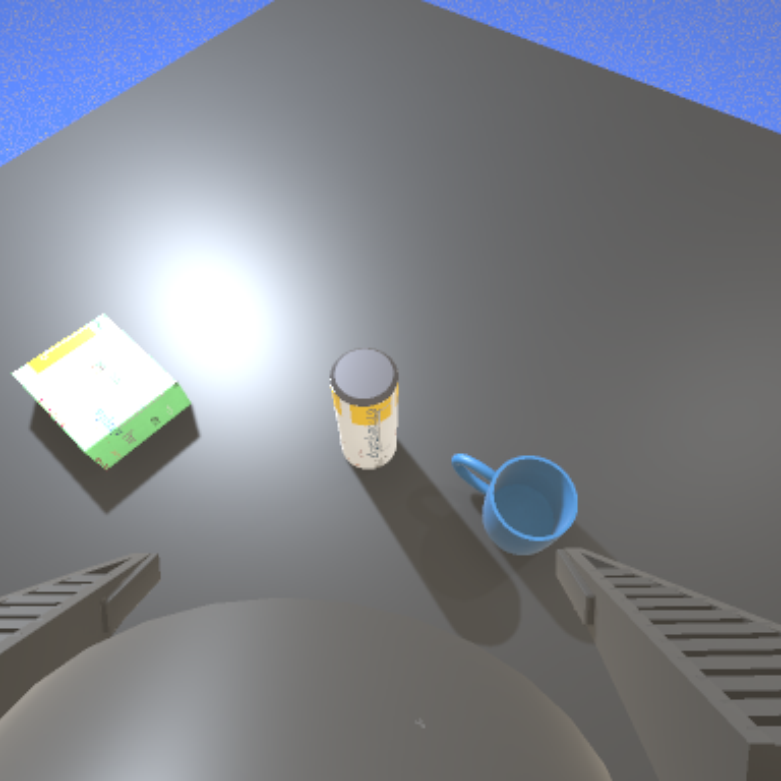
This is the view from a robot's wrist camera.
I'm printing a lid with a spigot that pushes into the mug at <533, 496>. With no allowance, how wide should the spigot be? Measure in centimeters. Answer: 6.8
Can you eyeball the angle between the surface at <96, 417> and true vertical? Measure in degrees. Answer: 90
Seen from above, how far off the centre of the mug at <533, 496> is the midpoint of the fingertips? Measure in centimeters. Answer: 17.6
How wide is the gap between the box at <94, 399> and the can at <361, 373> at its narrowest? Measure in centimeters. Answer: 15.9
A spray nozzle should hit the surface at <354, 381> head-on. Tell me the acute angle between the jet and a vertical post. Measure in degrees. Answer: 0
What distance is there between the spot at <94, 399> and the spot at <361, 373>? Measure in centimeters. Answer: 26.5
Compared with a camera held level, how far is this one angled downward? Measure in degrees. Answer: 60
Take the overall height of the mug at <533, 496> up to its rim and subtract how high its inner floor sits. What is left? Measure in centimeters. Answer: 5.6
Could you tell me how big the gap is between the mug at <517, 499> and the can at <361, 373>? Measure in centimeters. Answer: 5.5
